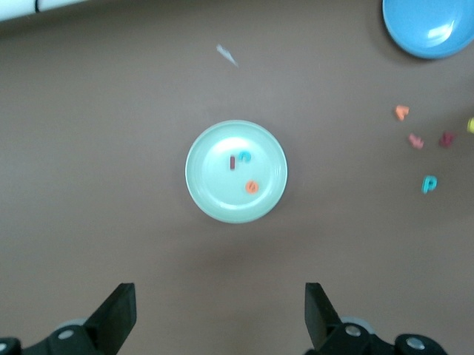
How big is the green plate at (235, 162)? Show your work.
True size ≈ 19.9 cm
Edges: (236, 120), (236, 222)
Size in the image = 222 − 120 = 102 px
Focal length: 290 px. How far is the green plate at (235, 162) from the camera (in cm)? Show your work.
Depth = focal length × true size ÷ size in the image = 290 × 19.9 ÷ 102 = 56.6 cm
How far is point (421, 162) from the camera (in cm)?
58.0
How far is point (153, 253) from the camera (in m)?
0.595
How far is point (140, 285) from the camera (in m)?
0.602
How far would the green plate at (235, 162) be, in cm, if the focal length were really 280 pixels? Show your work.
Depth = focal length × true size ÷ size in the image = 280 × 19.9 ÷ 102 = 54.6 cm
